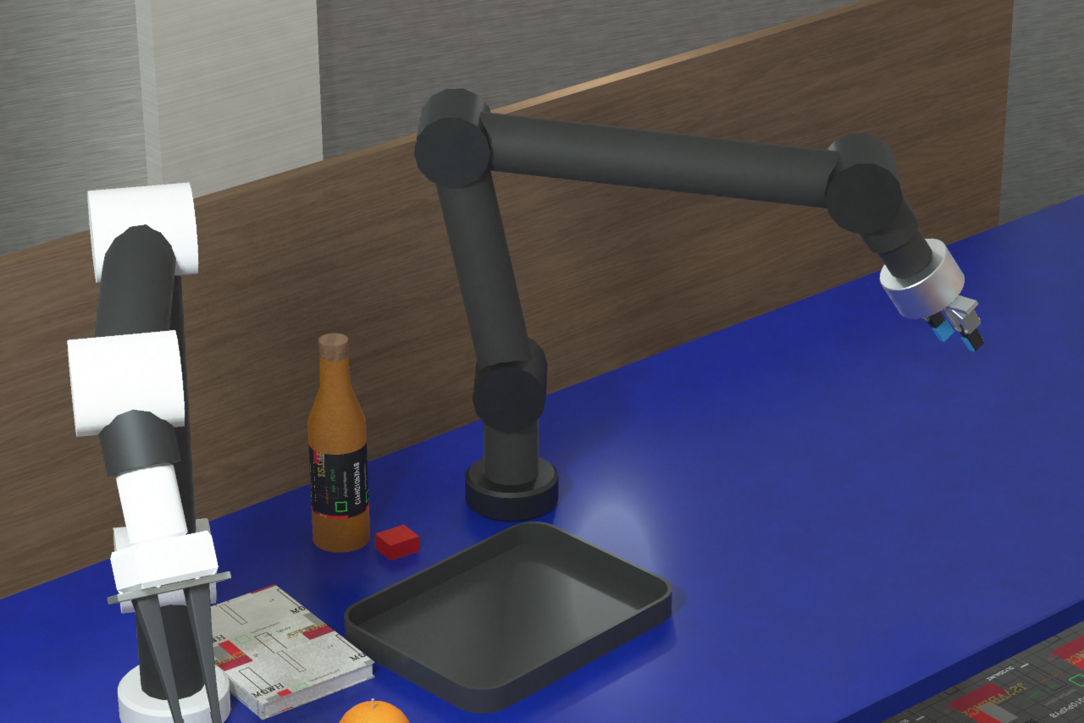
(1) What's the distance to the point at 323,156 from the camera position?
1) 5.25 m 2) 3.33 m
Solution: 1
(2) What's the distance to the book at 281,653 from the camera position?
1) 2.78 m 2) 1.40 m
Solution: 1
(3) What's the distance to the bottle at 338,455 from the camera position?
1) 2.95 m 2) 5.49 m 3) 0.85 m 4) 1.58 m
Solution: 1
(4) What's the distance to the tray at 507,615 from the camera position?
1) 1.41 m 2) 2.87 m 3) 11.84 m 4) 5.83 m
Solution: 2
